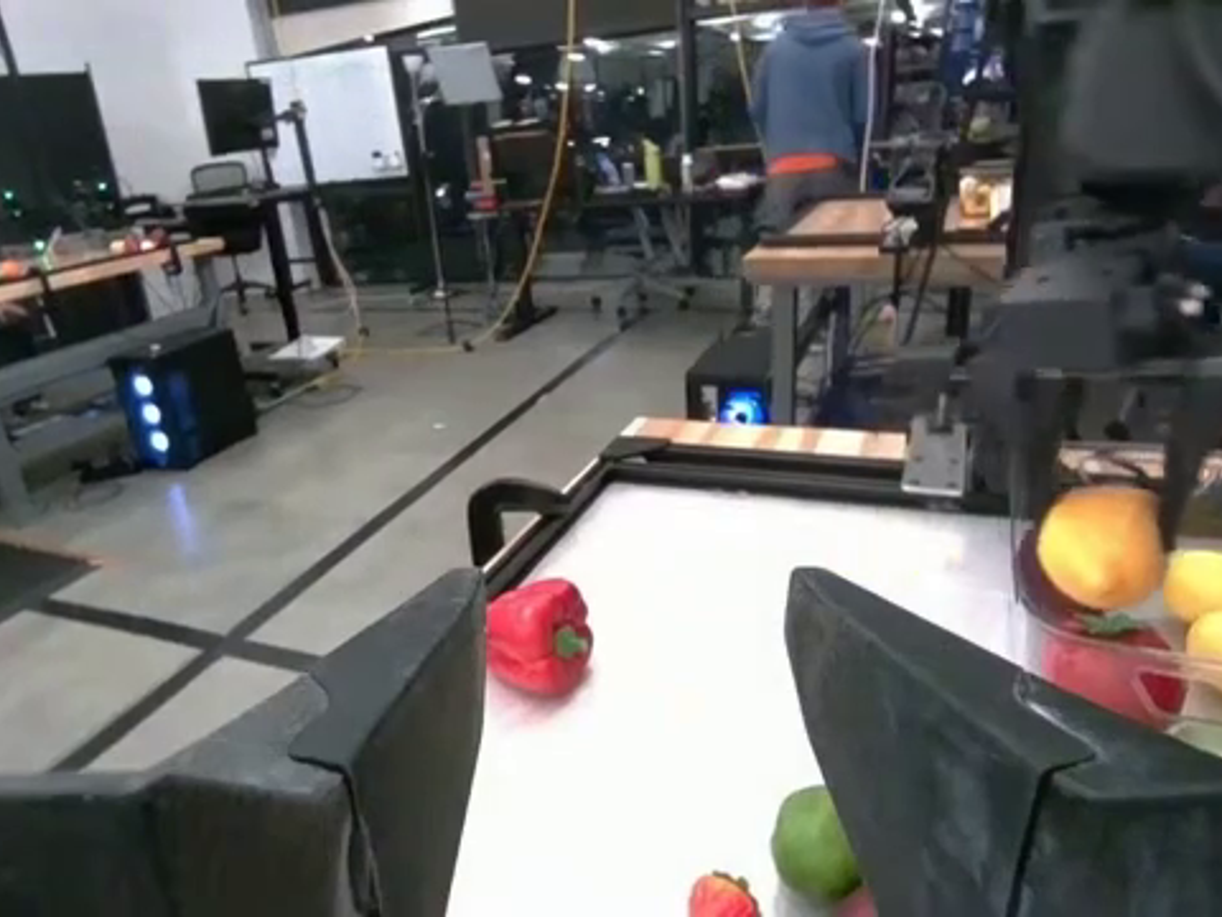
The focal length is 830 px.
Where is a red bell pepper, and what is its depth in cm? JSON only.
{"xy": [538, 635], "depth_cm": 52.5}
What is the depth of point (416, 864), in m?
0.075
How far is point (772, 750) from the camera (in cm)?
47.2
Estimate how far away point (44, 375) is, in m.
2.933
